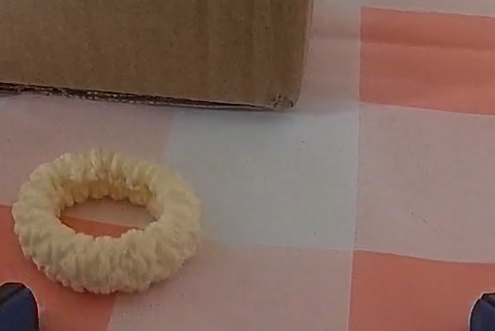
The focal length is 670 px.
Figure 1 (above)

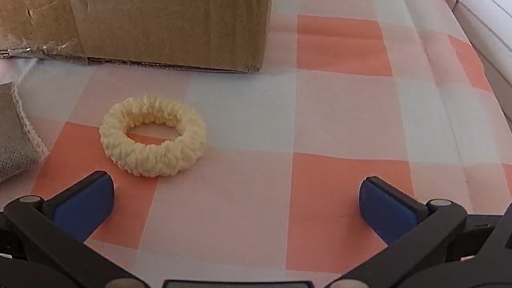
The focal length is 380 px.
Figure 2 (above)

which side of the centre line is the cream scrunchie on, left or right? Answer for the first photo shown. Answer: left
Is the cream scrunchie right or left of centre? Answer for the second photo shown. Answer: left
